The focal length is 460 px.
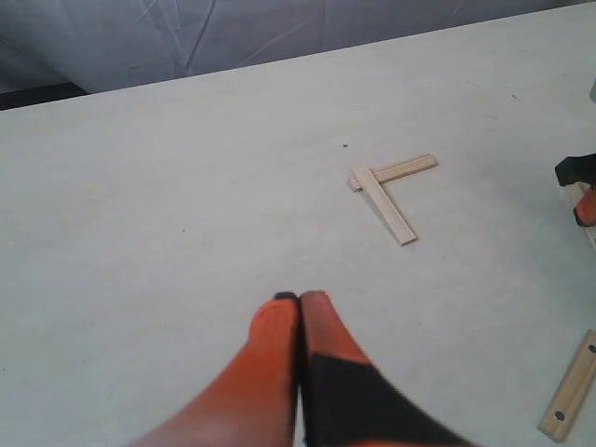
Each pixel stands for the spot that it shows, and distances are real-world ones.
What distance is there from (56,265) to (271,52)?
542mm

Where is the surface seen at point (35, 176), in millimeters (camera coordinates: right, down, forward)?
(-303, -30, 538)

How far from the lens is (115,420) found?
37.6 centimetres

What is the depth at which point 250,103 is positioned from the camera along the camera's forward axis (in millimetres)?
630

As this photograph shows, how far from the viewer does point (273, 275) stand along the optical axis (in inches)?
18.15

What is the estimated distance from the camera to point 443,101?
63.8 centimetres

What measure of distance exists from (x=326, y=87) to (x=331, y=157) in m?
0.143

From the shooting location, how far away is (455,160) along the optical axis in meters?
0.566

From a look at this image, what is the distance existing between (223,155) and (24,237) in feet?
0.757

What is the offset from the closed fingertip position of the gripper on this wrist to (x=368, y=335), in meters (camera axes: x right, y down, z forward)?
(0.064, 0.091, 0.304)

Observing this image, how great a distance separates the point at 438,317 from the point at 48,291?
37.3 centimetres

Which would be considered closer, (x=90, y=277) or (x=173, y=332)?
(x=173, y=332)

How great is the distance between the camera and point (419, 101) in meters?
0.638

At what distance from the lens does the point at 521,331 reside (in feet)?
1.408

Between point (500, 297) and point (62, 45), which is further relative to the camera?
point (62, 45)

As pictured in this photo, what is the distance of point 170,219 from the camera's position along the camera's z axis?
50.3cm

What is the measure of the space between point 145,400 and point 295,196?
25.5 centimetres

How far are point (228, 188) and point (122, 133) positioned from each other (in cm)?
16.8

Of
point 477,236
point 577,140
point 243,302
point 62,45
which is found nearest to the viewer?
point 243,302

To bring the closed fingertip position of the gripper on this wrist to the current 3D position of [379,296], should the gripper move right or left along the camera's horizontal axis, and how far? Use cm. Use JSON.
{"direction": "right", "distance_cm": 7.9}

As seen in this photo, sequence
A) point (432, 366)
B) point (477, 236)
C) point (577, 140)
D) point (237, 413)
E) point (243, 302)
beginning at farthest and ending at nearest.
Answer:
point (577, 140) > point (477, 236) > point (243, 302) > point (432, 366) > point (237, 413)

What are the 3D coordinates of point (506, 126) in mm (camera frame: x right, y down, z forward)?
(275, -101, 607)

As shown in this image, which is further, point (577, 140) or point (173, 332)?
point (577, 140)

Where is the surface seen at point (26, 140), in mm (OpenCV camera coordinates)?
(-335, -78, 575)

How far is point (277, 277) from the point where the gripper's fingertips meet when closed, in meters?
0.343

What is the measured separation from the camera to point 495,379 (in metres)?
0.402

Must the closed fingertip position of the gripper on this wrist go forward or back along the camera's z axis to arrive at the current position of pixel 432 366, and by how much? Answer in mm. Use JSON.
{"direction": "forward", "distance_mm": 288}
